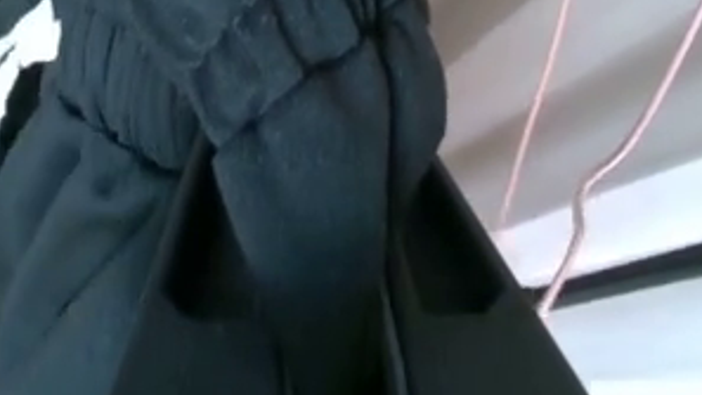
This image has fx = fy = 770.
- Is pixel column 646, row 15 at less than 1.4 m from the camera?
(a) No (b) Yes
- b
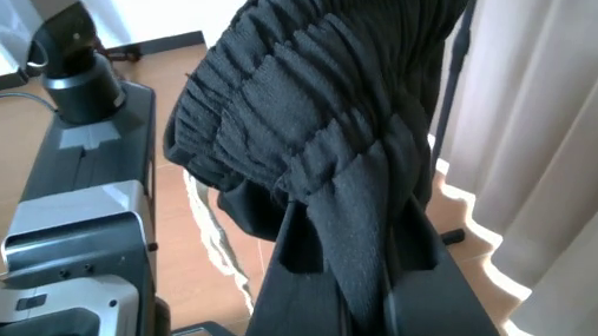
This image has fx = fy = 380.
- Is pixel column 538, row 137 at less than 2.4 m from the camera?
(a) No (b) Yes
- b
